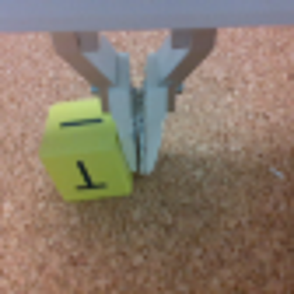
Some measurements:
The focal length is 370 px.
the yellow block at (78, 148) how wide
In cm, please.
Around 3.2 cm, I'd say.

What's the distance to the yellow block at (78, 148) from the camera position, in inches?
6.1 in.

